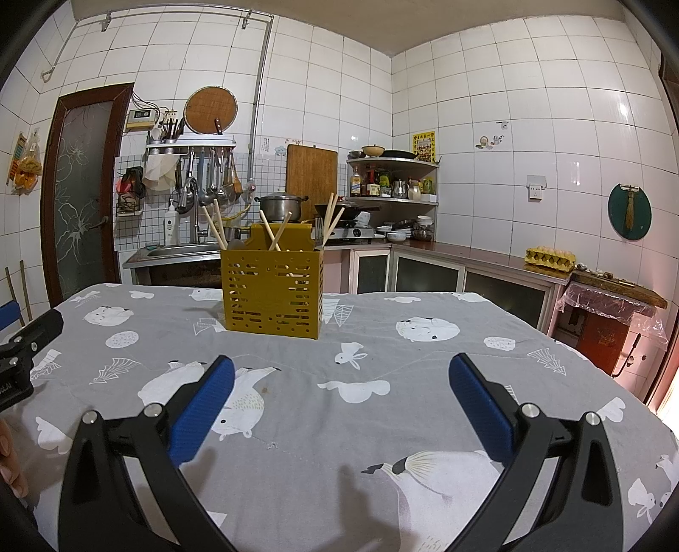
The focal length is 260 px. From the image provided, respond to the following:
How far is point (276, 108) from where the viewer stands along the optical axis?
1.583 metres

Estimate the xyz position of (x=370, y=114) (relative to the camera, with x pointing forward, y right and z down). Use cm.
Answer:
(205.9, 27.4, -150.8)

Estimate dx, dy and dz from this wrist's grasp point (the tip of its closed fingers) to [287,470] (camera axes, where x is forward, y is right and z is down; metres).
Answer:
(0.029, -0.041, 0.110)

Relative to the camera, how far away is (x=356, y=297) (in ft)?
1.827

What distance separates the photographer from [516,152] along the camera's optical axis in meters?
1.349

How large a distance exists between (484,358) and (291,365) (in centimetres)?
26.6

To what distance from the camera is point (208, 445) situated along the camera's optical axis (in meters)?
0.167

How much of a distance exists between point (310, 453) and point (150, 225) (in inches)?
66.53

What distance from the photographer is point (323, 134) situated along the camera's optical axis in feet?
6.091

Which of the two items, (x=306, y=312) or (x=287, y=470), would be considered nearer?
(x=287, y=470)

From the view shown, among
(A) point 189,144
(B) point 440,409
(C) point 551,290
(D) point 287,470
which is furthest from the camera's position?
(A) point 189,144

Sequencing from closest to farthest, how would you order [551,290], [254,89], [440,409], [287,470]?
[287,470] < [440,409] < [551,290] < [254,89]

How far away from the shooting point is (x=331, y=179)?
6.434ft

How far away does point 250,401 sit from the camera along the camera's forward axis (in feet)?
0.765

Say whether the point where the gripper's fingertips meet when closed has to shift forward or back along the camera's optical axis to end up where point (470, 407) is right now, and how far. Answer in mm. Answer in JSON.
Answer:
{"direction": "back", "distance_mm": 48}

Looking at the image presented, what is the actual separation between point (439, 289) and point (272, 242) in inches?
48.68

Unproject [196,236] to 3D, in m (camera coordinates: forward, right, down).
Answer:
(1.378, -0.859, -0.254)

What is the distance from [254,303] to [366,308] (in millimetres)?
214

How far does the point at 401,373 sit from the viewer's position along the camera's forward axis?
29.9 cm

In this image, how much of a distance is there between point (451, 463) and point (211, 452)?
0.646 feet

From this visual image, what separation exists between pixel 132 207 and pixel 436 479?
1.644 metres

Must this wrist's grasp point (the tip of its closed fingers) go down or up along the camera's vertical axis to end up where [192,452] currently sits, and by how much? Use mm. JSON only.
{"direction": "down", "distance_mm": 19}

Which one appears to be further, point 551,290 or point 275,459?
point 551,290

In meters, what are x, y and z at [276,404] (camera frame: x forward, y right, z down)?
(0.235, -0.064, 0.126)

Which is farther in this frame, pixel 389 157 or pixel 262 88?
pixel 389 157

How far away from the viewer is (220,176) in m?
1.461

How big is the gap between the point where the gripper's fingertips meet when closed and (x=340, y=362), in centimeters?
20.5
